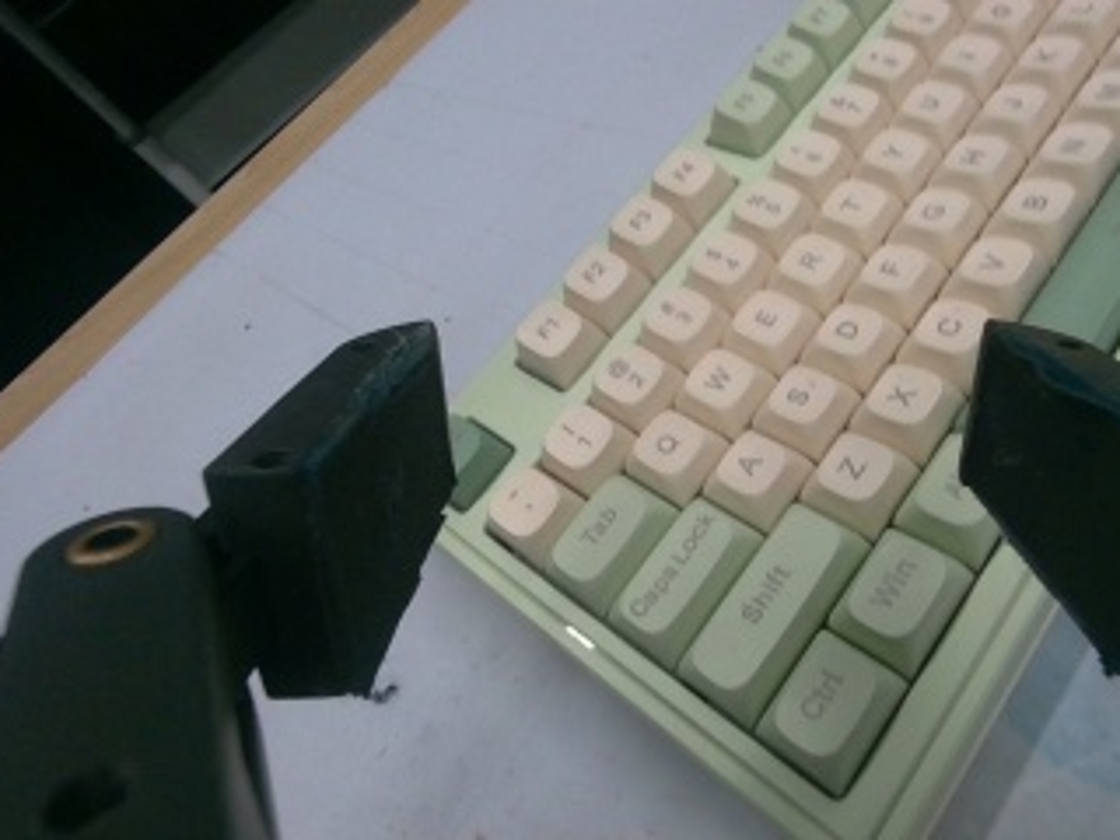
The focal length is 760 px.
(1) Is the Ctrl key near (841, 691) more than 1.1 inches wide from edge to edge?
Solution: No
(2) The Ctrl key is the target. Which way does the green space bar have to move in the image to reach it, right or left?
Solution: Left
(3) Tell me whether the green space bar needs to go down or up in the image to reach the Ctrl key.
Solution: Down
